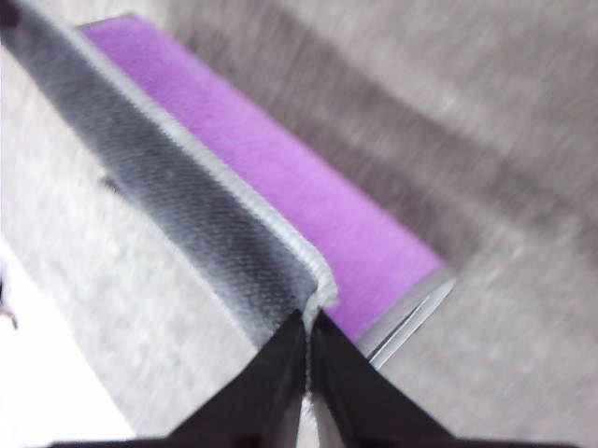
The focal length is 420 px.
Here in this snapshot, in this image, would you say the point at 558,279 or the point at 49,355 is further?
the point at 49,355

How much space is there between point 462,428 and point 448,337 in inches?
1.63

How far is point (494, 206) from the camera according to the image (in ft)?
0.553

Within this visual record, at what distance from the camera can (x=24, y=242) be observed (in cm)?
43.3

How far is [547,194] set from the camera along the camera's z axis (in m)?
0.157

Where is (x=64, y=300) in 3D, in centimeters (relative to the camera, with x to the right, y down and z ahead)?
(-22.7, 7.2, 39.7)

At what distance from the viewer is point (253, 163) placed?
184 mm

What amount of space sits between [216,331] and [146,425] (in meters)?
0.131

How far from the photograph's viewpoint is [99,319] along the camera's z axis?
363 millimetres

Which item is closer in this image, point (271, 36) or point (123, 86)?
point (123, 86)

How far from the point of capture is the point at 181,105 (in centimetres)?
19.5

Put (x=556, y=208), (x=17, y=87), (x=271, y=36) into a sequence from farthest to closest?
(x=17, y=87)
(x=271, y=36)
(x=556, y=208)

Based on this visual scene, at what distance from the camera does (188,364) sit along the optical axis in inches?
11.73

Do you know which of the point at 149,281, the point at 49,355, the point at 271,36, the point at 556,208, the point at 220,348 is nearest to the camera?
the point at 556,208

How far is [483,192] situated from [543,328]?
2.24 inches

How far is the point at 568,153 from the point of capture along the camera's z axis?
0.499ft

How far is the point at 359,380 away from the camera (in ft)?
0.273

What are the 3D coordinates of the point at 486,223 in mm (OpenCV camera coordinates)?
(72, 0, 171)

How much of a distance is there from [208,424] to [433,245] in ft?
0.451

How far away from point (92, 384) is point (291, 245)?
0.351 metres

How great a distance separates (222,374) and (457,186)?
0.193m

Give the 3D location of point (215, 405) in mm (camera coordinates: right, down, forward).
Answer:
(-16, 32, 75)

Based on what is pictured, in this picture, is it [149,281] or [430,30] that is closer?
[430,30]
